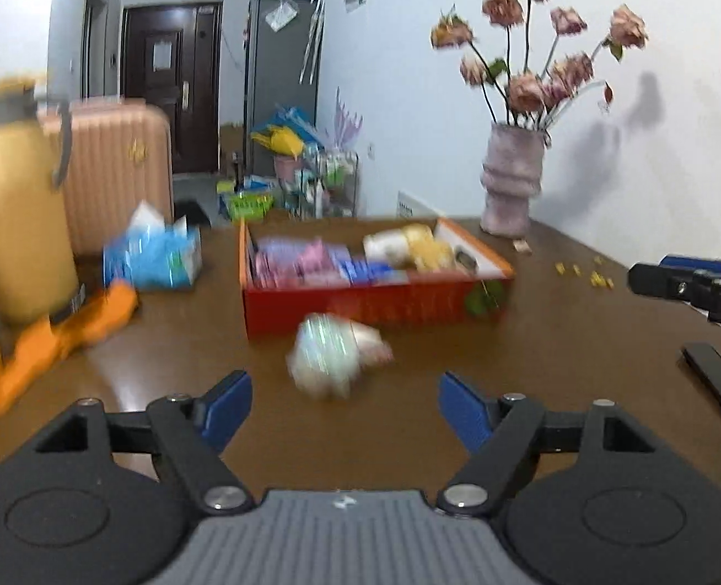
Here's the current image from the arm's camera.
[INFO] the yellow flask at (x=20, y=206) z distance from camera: 36.0 centimeters
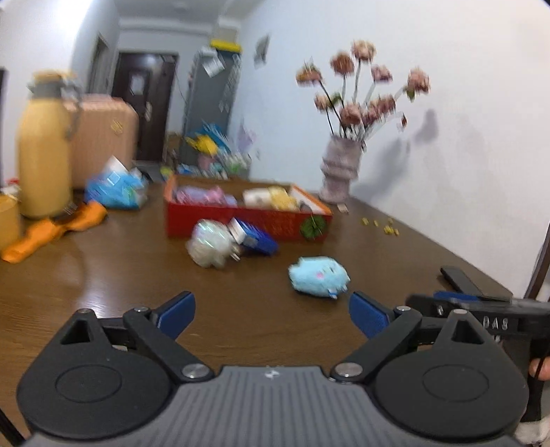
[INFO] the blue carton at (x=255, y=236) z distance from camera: 42.3 centimeters
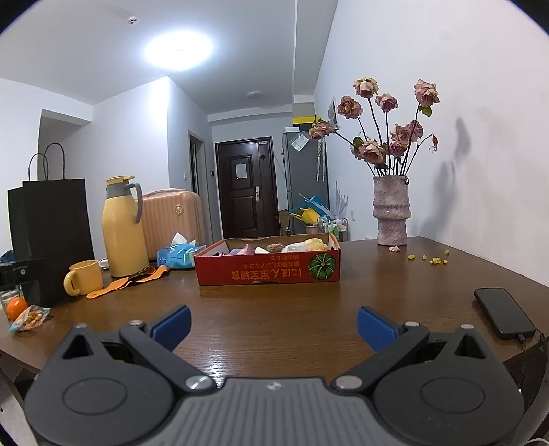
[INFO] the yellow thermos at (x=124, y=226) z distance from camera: 67.0 centimeters
